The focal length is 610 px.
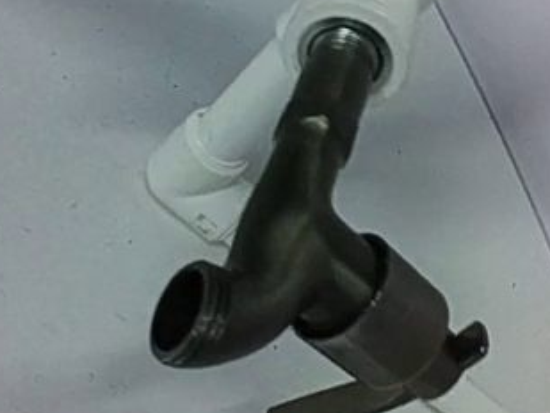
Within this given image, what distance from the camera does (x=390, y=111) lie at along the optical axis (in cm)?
46.1

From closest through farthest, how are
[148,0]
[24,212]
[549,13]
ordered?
[24,212] → [148,0] → [549,13]

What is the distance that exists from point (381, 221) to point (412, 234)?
0.029m

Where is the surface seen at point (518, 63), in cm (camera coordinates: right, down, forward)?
(25.9, -15.0, 60.4)

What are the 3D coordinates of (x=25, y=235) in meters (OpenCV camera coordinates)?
(-0.104, 0.013, 0.242)

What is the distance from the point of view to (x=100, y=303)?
0.824ft

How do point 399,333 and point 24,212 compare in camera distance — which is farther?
point 24,212

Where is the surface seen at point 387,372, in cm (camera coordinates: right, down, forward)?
(2.8, 4.2, 14.8)

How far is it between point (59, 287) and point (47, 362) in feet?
0.107

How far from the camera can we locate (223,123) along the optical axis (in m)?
0.249

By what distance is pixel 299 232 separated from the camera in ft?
0.422

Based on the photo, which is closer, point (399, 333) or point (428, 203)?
point (399, 333)

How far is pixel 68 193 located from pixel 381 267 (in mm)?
171

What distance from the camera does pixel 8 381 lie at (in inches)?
8.35

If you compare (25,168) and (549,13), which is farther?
(549,13)

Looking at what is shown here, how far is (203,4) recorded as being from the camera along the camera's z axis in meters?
0.380

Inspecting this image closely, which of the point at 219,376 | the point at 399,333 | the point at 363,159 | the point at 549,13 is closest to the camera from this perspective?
the point at 399,333

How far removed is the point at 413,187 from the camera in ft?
1.417

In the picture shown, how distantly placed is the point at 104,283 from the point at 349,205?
174mm

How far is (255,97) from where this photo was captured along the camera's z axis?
23.5 cm

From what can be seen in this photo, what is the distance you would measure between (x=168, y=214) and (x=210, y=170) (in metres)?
0.042

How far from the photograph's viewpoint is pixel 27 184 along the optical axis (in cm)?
25.3

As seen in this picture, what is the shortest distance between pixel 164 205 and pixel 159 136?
4.0 centimetres
